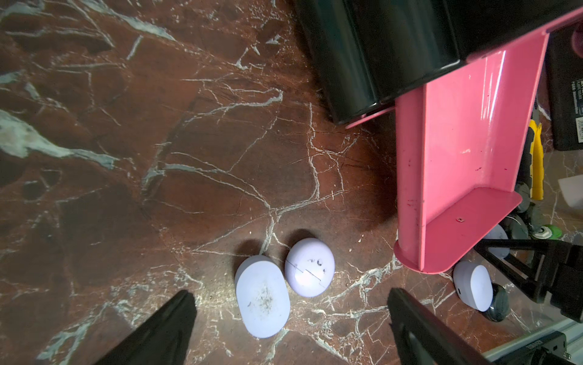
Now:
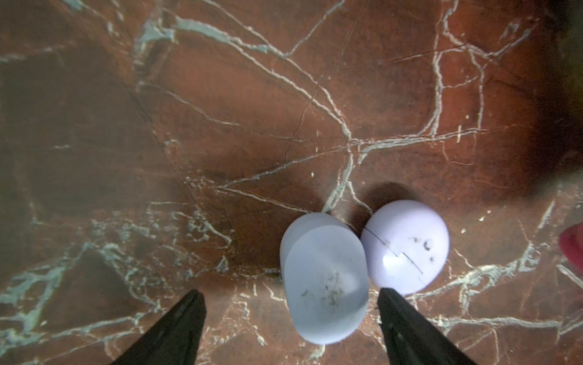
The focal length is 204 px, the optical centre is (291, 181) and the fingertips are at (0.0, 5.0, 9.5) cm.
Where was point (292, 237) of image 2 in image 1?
[239, 272]
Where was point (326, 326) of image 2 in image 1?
[265, 323]
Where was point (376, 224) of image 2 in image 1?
[289, 255]
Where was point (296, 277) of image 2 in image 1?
[243, 295]
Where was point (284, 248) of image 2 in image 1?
[236, 281]
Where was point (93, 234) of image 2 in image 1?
[111, 296]
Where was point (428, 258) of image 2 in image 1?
[322, 270]
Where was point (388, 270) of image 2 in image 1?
[299, 282]
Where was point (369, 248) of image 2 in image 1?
[287, 271]
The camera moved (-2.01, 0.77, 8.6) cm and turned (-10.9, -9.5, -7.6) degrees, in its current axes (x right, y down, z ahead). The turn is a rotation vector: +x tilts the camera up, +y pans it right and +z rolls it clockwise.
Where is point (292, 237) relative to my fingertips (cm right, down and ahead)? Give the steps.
In image 1: (239, 272)
Lens distortion: small
With the camera's turn undone = (239, 272) rotated by (10.9, 9.5, 7.6) degrees = (268, 222)
Parallax in x = 268 − 292 = -24 px
Pixels from centre = 268 − 291 = -23 px
Depth = (focal length × move right − pixels from centre × move ahead) ÷ parallax = (204 × (-2.01) − (-23) × 8.6) ÷ (-24) = (-410.04 − (-197.8)) ÷ (-24) = -212.24 ÷ (-24) = 8.8 cm
Right of the camera = (x − centre x) × depth ÷ focal length = (292 − 291) × 8.8 ÷ 204 = 0.0 cm
Down from the camera = (y − centre y) × depth ÷ focal length = (237 − 181) × 8.8 ÷ 204 = 2.4 cm
From the fingertips = (right, down, depth) − fingertips = (0.0, 2.4, 8.8) − (0.0, 5.0, 9.5) = (0.0, -2.6, -0.7) cm
Between the fingers? no
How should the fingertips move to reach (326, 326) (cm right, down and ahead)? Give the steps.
In image 1: (265, 323)
Lens distortion: small, but non-square pixels can throw off triangulation
Depth ≈ 9.6 cm
Right of the camera ≈ 1.7 cm
Down from the camera ≈ 6.4 cm
From the fingertips = (right, down, depth) − fingertips = (1.7, 6.4, 9.6) − (0.0, 5.0, 9.5) = (1.7, 1.4, 0.1) cm
Between the fingers? maybe
